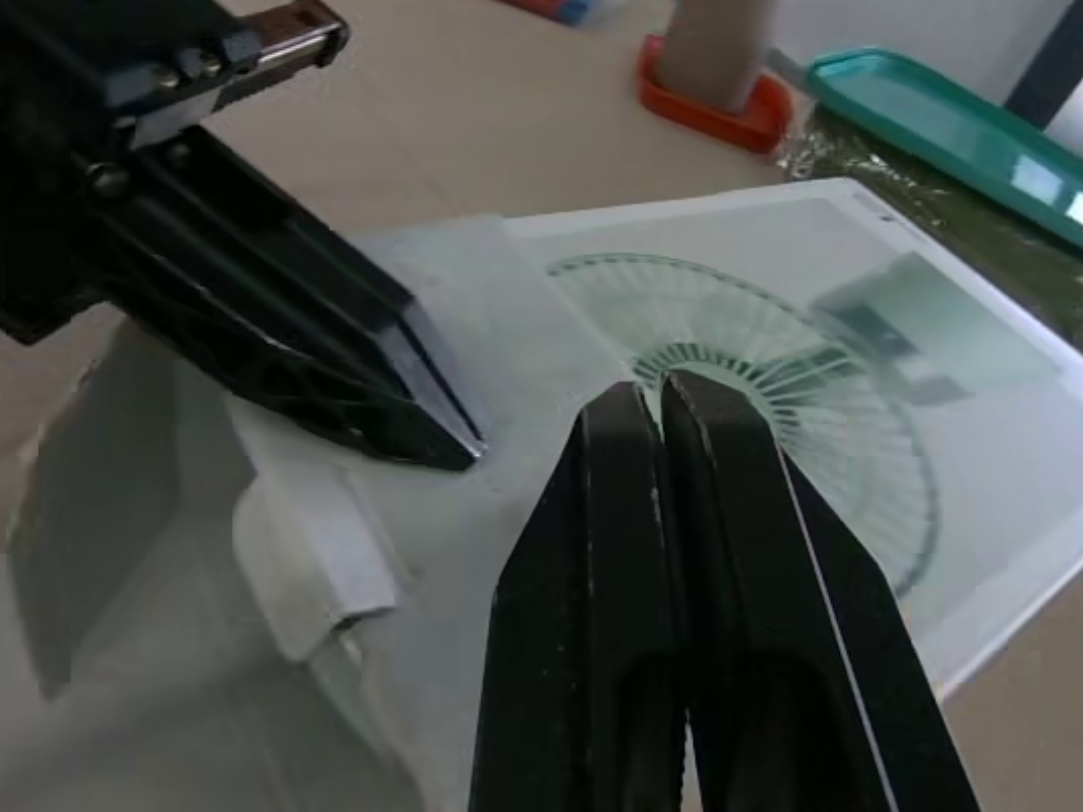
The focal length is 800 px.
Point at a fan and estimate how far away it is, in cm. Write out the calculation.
Position in the image: (671, 312)
Edge pixels: (589, 255), (941, 521)
Span in the image = √((941 - 589)² + (521 - 255)²) = 441 px
True span ≈ 10.4 cm
Depth = focal length × true span / span in the image = 800 × 10.4 / 441 = 18.9 cm
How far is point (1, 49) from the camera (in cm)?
10.6
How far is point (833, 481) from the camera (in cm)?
16.9
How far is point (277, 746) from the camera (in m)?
0.17
